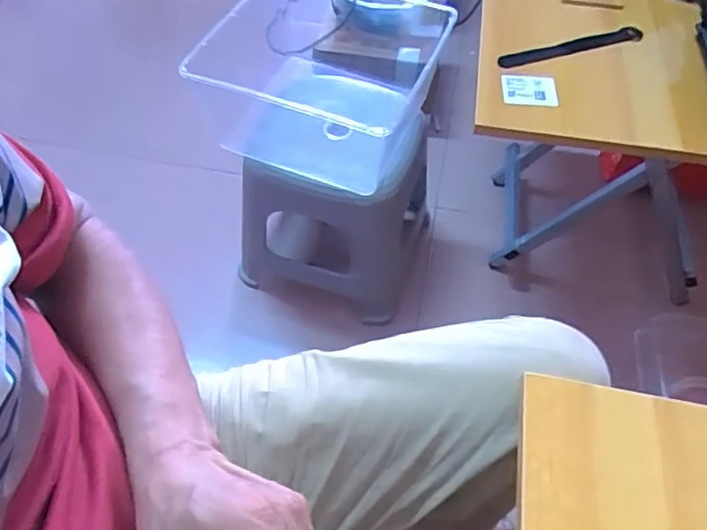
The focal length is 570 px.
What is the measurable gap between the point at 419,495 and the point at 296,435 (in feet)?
0.377

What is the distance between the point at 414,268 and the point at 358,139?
0.395 m

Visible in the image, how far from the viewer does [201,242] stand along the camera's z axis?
1385 millimetres

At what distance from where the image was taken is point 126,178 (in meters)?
1.366

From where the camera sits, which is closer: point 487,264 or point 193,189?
point 487,264

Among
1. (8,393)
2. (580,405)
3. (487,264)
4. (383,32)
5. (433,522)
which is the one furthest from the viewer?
(383,32)

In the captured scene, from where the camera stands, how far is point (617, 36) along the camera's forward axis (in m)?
0.713

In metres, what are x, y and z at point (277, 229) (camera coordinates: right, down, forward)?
(-0.124, -0.058, 0.923)

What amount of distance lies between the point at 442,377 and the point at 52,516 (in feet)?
0.924

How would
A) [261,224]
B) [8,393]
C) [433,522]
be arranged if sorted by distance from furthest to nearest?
1. [261,224]
2. [433,522]
3. [8,393]

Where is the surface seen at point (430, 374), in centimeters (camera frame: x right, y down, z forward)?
(6.2, 8.8, 45.7)

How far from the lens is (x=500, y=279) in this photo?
3.659ft

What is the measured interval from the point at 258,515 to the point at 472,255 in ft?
3.018

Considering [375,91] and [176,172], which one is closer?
[375,91]

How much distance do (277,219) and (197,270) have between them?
1.938 ft

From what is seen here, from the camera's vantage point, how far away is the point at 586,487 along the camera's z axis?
398 mm

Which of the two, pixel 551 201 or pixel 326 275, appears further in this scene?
pixel 551 201

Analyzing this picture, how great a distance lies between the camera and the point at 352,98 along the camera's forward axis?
38.52 inches

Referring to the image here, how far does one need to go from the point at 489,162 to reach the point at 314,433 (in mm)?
925

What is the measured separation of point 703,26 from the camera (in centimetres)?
69.9

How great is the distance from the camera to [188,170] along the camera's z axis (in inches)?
50.72

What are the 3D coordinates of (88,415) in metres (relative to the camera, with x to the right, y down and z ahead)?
(-0.152, 0.087, 0.327)

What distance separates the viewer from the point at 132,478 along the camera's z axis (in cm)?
31.6
